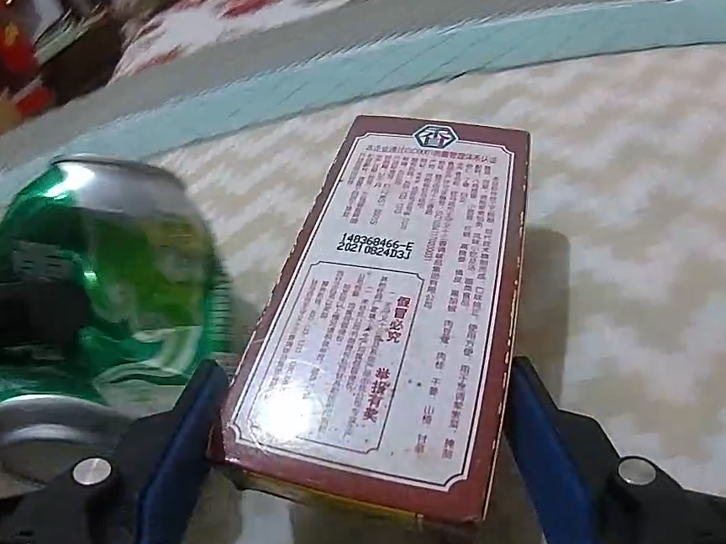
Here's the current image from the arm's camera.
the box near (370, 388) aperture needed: 55 millimetres.
